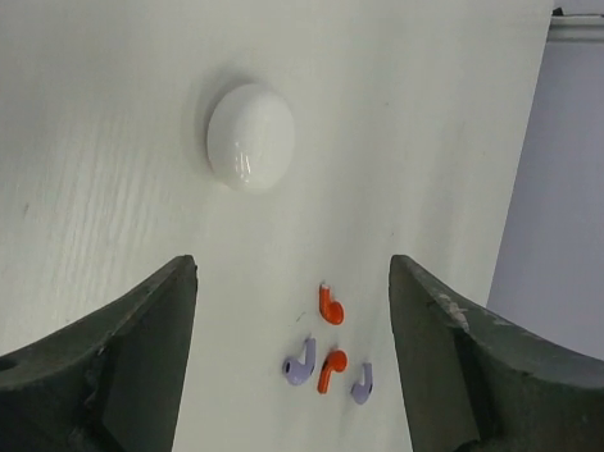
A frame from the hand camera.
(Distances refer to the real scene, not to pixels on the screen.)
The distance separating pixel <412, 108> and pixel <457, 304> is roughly 29.8 cm.
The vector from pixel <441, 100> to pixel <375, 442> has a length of 32.1 cm.
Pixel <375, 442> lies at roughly 48.0 cm from the camera.
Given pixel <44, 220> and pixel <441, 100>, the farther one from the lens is pixel <441, 100>.
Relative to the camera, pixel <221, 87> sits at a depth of 21.6 cm.
